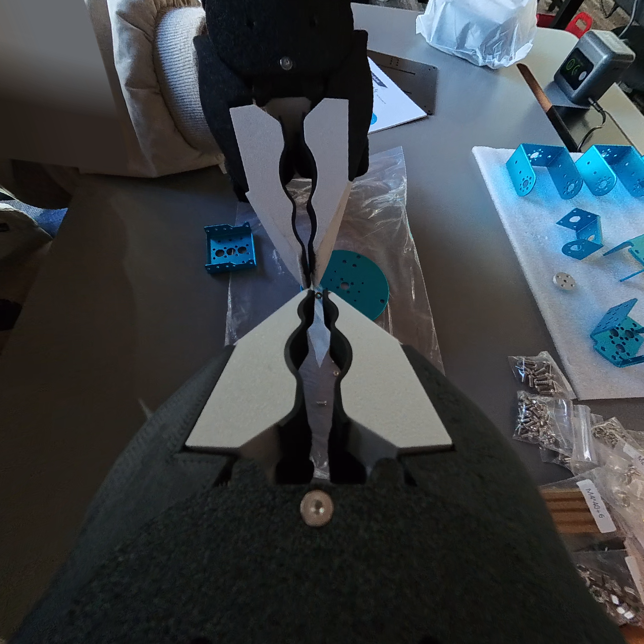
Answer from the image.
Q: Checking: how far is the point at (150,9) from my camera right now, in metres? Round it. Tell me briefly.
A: Roughly 0.20 meters.
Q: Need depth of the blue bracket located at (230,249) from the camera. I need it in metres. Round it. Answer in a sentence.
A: The camera is 0.25 meters from the blue bracket located at (230,249).
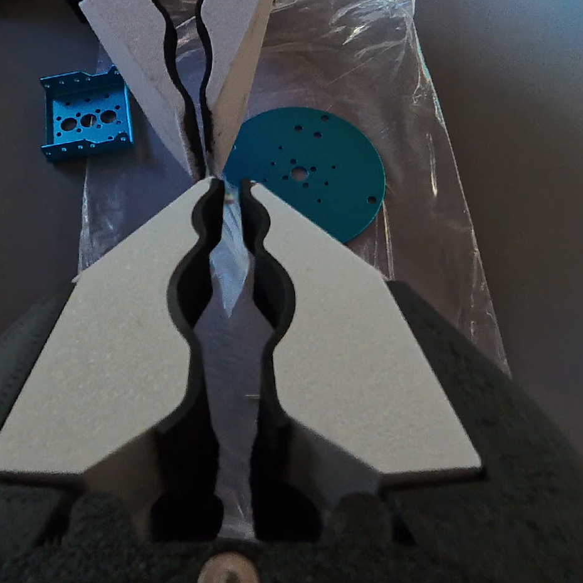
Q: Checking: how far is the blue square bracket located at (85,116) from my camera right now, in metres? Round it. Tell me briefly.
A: Roughly 0.24 meters.
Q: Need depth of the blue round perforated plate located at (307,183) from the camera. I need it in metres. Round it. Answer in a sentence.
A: The camera is 0.24 meters from the blue round perforated plate located at (307,183).
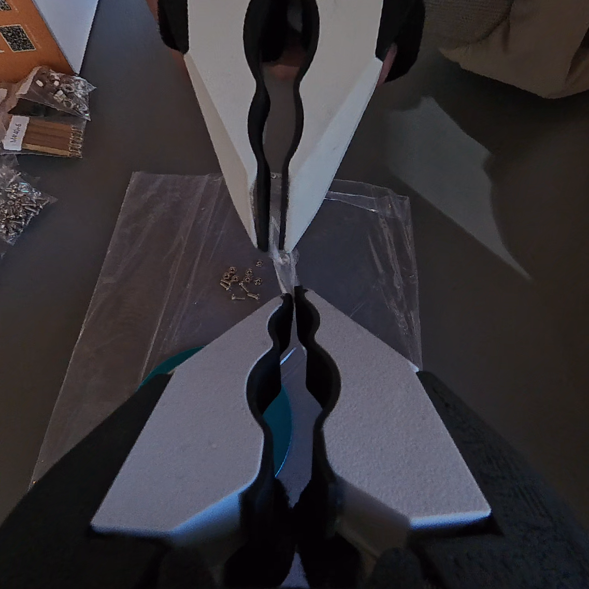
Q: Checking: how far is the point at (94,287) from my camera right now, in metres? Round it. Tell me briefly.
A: Roughly 0.23 meters.
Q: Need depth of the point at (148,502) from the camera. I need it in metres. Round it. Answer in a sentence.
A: The camera is 0.06 meters from the point at (148,502).
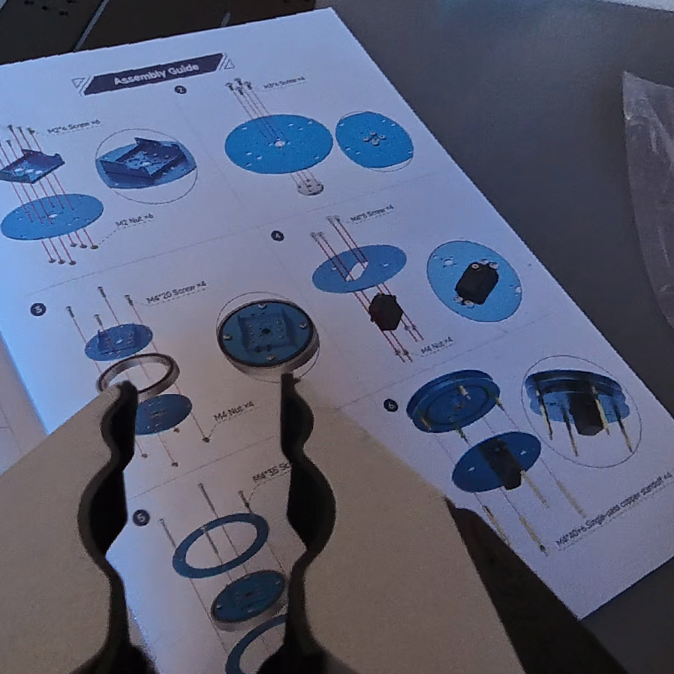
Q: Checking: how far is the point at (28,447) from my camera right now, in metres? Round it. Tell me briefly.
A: Roughly 0.16 meters.
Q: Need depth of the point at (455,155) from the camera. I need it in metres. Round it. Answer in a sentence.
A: The camera is 0.31 meters from the point at (455,155).
